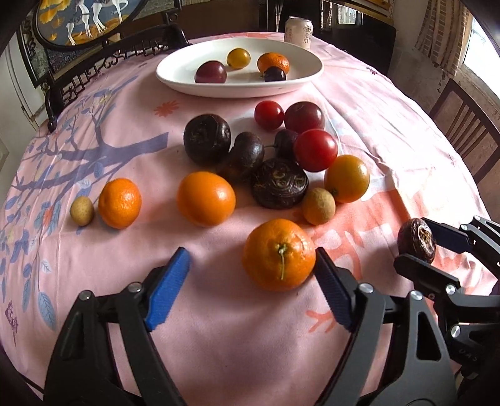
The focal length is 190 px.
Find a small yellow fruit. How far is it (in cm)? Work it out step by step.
Pixel: (318, 203)
Opposite edges: (313, 188), (323, 223)
Span in pixels = sqrt((323 - 313)^2 + (223 - 188)^2) = 36 px
Real span: about 2.4 cm
Distance = focal length * real span / span in pixels = 190 * 2.4 / 36 = 12.7 cm
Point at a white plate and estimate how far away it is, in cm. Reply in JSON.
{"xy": [176, 71], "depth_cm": 24.6}
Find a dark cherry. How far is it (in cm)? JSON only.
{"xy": [273, 73], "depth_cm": 19.1}
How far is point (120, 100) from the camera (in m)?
0.220
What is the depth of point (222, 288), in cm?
10.9
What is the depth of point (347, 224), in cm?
13.3
